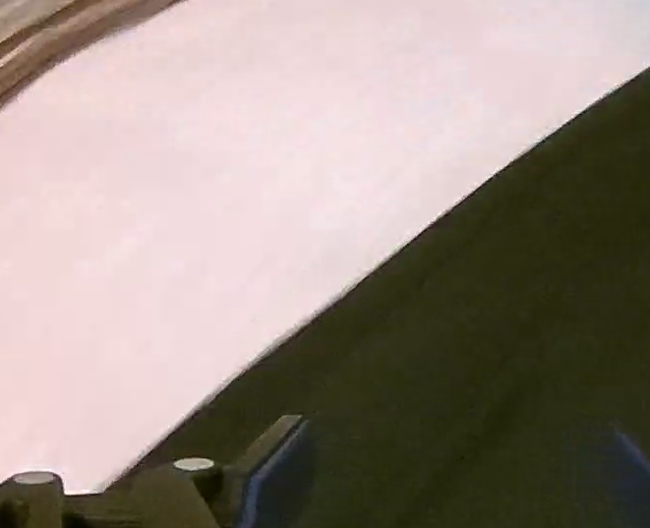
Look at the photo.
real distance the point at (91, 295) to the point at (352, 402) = 139 mm
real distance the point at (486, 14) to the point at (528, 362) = 214 mm
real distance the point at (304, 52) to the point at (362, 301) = 163 mm
